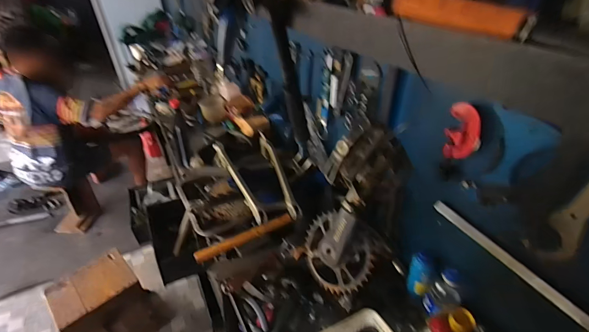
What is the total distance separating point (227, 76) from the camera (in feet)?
4.950

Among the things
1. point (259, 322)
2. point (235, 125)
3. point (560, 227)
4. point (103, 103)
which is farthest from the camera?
point (103, 103)

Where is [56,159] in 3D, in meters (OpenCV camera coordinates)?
(-1.333, -0.039, 1.703)

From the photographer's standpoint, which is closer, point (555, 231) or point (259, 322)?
point (555, 231)

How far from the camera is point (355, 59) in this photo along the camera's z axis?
0.738 meters

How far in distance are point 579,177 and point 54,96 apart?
201.5cm

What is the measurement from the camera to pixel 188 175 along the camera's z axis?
3.001ft

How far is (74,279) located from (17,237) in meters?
1.068

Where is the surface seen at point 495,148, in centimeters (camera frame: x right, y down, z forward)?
(32.4, -2.9, 50.4)

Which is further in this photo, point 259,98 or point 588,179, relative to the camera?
point 259,98

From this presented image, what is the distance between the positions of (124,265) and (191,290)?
46.0 centimetres

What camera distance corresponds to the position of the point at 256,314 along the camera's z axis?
704 millimetres

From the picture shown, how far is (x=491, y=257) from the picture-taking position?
56.5 centimetres

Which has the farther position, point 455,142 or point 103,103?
point 103,103

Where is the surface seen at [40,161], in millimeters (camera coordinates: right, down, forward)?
(-1381, -25, 1648)

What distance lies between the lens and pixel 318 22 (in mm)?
475

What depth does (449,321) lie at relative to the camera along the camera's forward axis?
24.21 inches

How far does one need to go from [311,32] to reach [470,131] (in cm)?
30.9

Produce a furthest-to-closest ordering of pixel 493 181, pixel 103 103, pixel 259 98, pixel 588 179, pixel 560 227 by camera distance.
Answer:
pixel 103 103
pixel 259 98
pixel 493 181
pixel 560 227
pixel 588 179

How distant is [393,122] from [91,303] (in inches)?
52.66

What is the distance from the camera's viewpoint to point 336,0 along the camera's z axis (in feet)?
1.658

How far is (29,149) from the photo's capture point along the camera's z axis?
161.7 cm

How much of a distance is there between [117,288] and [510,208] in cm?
141.6
